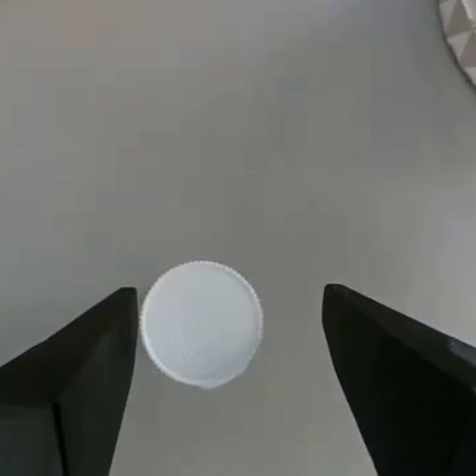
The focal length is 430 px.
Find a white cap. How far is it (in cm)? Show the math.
Location: (201, 324)
Opposite edges: (173, 379), (228, 268)
Size in the image = √((228 - 173)² + (379 - 268)²) = 124 px
True size ≈ 2.3 cm
Depth = focal length × true size / size in the image = 430 × 2.3 / 124 = 8.0 cm
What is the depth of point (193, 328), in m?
0.081
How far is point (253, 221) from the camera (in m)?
0.153
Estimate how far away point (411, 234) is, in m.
0.157
